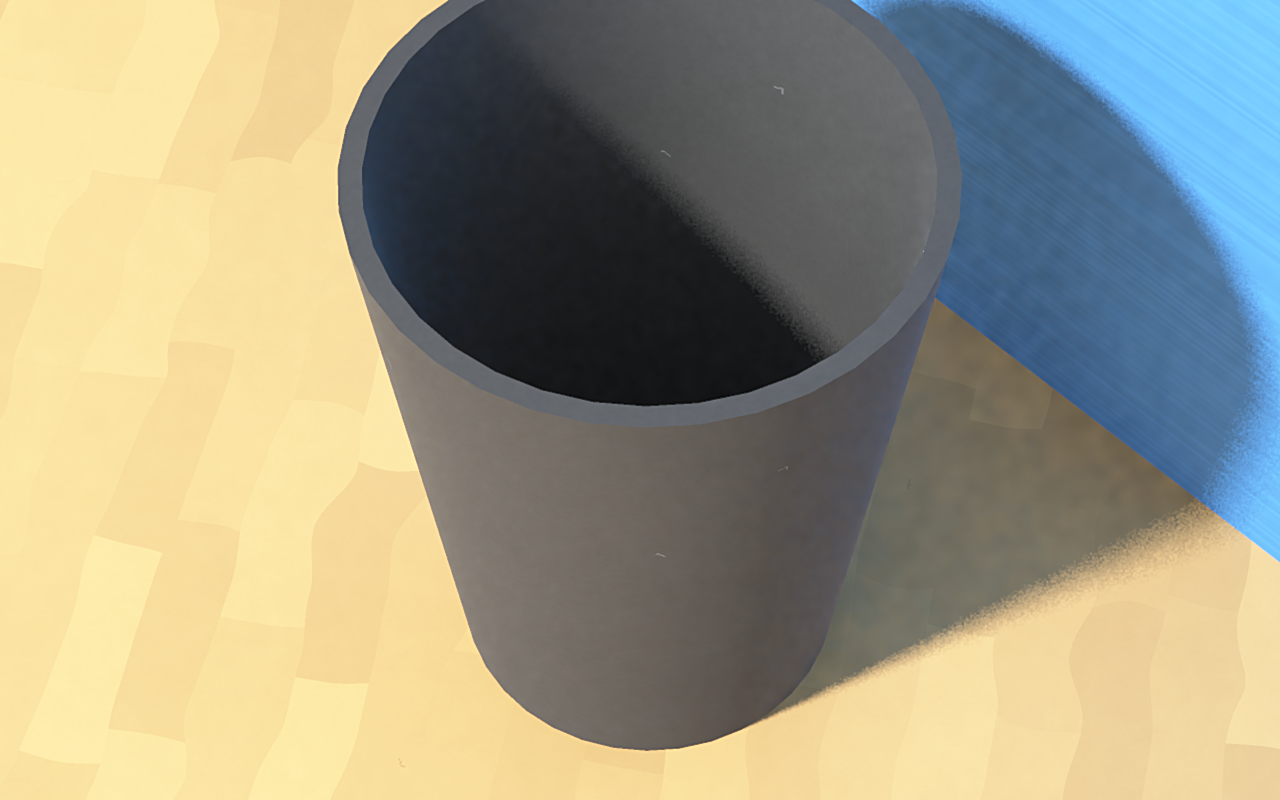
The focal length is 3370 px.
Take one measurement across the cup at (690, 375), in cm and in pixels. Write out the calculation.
True size ≈ 6.4 cm
Edges: (388, 375), (909, 375)
Size in pixels = 909 - 388 = 521 px
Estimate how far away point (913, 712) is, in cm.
47.8
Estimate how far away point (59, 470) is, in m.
0.503
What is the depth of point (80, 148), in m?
0.539
